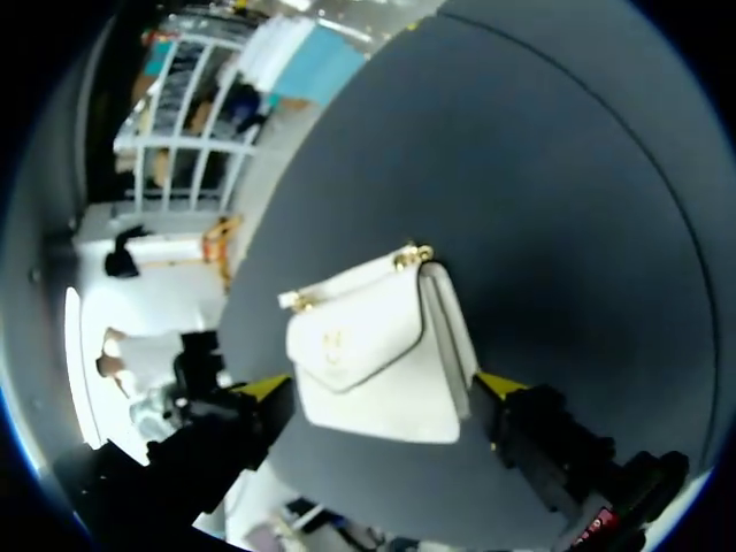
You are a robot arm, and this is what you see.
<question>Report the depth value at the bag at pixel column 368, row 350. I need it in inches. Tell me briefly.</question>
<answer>It's about 7.2 in away.</answer>
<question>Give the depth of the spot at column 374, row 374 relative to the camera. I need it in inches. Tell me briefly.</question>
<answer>The depth is 7.1 in.</answer>
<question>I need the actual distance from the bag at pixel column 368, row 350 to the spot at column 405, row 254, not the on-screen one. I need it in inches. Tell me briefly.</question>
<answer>It's about 3.3 in.</answer>
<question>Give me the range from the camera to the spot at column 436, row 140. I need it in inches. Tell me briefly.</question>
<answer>I'd estimate 7.6 in.</answer>
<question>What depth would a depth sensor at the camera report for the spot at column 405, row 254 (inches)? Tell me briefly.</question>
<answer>Estimated at 8.0 in.</answer>
